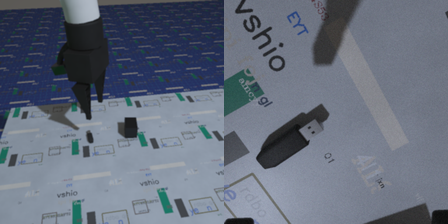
more distant: the plug at <288, 143> or pixel <352, 218> - Pixel <352, 218>.
pixel <411, 33> depth from viewpoint - 0.15 m.
pixel <297, 45> observed depth - 0.16 m.
depth reading for pixel <230, 98> - 0.17 m.
pixel <232, 81> depth - 0.16 m.
depth reading for pixel <368, 29> - 0.15 m.
depth of pixel <268, 132> - 0.17 m.
